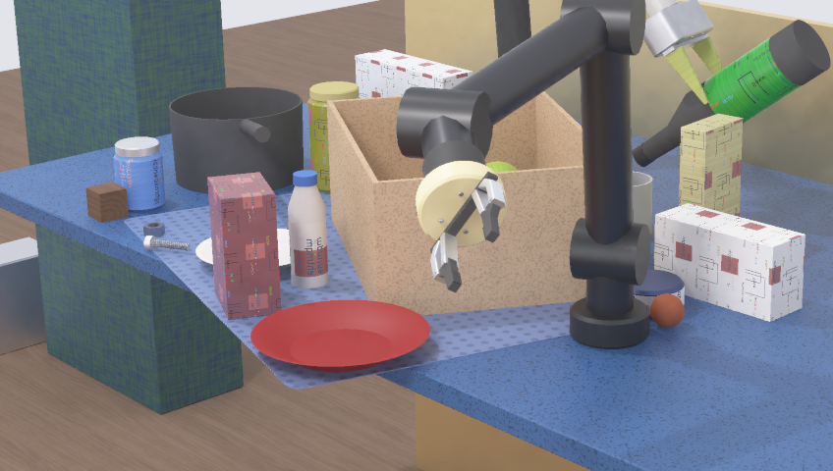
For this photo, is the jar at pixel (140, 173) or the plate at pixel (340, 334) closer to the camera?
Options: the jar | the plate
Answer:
the plate
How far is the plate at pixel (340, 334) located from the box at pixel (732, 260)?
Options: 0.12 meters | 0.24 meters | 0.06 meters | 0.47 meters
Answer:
0.47 meters
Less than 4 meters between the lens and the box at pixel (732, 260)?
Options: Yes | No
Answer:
Yes
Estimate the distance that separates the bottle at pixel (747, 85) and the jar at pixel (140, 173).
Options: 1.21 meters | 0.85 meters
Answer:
0.85 meters
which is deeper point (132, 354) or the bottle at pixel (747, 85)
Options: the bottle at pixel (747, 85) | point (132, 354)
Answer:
point (132, 354)
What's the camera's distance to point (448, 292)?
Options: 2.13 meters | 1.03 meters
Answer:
2.13 meters
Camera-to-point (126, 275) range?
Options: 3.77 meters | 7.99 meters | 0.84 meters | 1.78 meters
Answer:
3.77 meters
